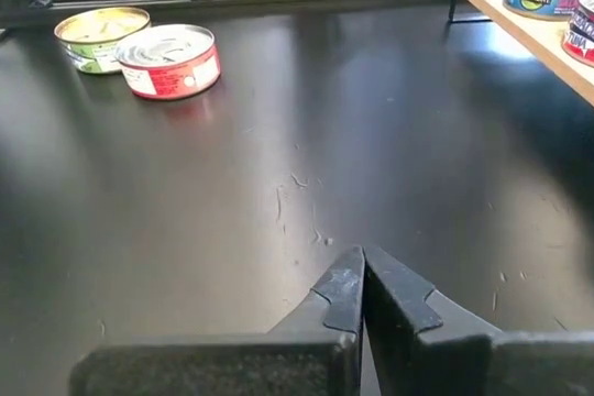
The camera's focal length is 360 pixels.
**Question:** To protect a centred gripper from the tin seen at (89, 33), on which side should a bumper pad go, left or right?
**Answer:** left

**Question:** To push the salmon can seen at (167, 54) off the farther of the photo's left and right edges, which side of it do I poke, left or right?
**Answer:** left

